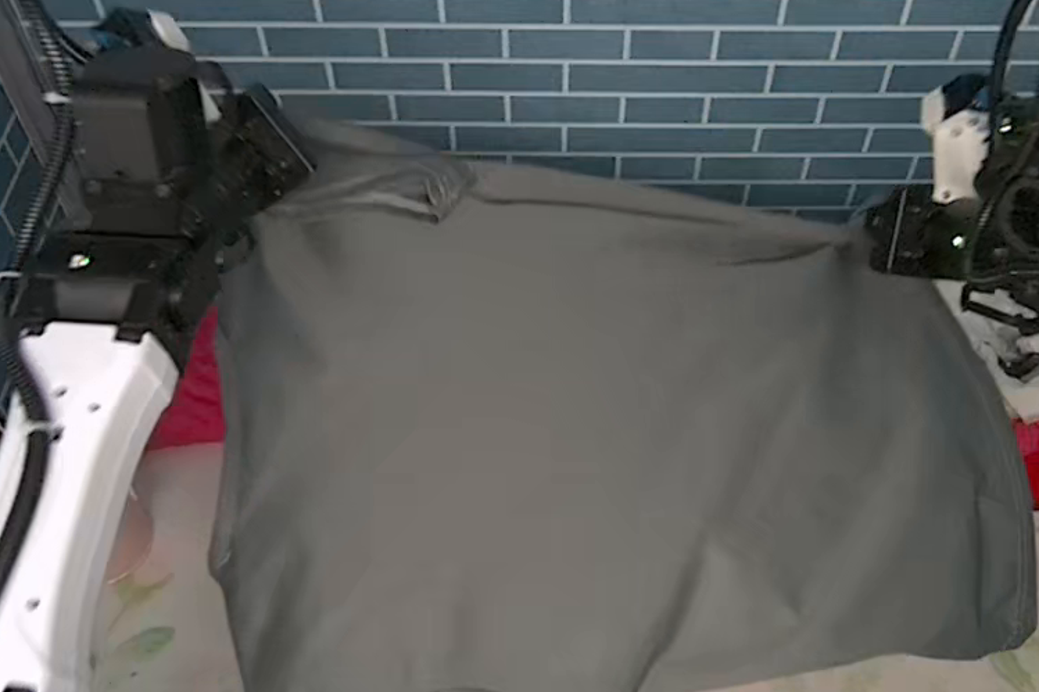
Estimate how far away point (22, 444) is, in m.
0.467
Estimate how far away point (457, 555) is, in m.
0.605
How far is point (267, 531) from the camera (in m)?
0.624
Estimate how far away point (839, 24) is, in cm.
103.4
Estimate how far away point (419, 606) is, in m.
0.602
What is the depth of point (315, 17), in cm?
103.0
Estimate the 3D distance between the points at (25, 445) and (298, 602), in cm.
19.7
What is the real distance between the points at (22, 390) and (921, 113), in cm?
62.5
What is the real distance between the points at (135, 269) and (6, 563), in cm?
15.4
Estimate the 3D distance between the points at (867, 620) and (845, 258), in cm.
31.3
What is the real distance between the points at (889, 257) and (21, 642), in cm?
58.1
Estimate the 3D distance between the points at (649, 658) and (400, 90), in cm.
71.2
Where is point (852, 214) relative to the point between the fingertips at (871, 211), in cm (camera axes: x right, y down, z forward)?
-1.4, 0.1, 0.8
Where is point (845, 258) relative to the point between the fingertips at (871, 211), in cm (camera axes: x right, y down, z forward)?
-2.4, 3.9, -0.9
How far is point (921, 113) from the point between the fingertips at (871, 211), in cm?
9.4
